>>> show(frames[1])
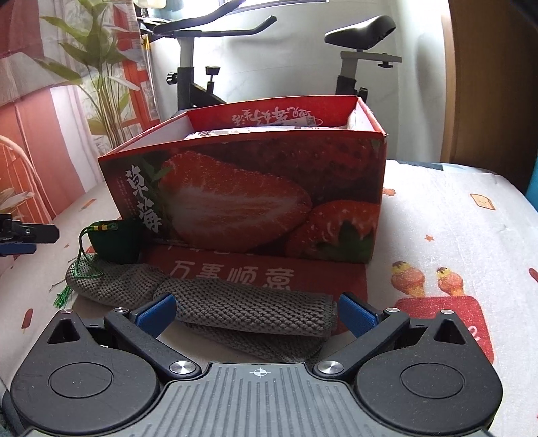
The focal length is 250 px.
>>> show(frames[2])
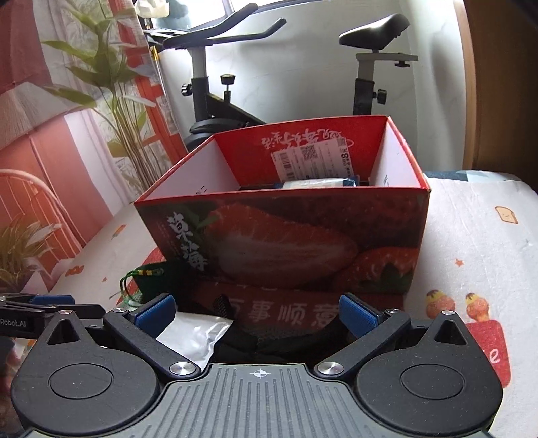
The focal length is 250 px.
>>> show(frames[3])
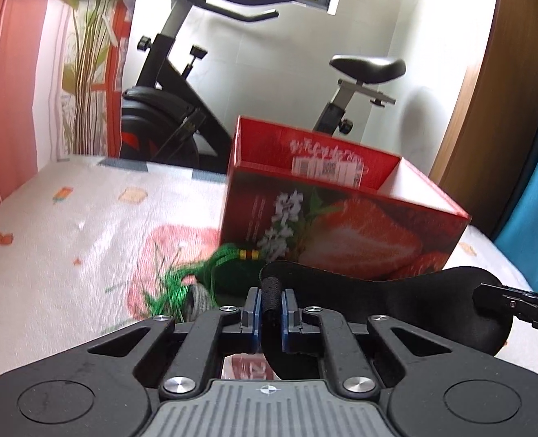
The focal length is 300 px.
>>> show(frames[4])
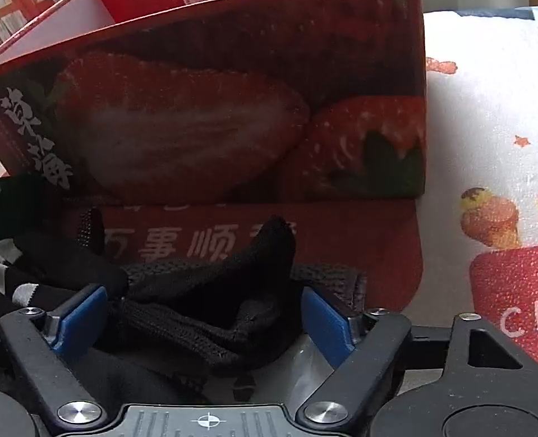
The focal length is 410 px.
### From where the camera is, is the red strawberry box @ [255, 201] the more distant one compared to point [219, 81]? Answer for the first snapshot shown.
no

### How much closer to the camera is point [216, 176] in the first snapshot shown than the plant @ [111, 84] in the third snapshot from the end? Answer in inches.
12.3in

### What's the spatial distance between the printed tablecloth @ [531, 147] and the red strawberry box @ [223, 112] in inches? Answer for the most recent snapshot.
8.1in

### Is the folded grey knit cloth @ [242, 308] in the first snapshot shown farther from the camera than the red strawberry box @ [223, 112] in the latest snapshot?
no

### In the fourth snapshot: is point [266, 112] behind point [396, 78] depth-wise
yes

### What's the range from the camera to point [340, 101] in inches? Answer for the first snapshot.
13.1in

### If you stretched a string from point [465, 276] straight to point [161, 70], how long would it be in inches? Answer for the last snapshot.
7.3in

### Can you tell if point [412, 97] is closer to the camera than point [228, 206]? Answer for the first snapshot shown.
no

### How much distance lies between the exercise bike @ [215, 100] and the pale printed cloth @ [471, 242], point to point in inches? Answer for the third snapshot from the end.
35.3in

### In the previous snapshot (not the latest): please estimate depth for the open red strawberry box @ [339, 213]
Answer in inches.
12.5in

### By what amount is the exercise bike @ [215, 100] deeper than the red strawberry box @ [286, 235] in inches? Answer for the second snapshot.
23.8in

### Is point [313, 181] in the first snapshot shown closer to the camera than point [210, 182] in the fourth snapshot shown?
yes

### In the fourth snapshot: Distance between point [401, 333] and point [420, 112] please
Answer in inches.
5.5in

